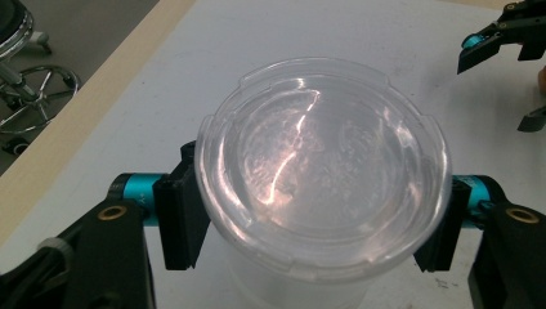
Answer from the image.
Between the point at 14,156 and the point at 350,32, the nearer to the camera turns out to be the point at 350,32.
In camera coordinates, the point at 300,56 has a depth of 34 cm.
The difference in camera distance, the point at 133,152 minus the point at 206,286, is 6 cm.
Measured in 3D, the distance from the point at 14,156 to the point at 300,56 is 116 cm.
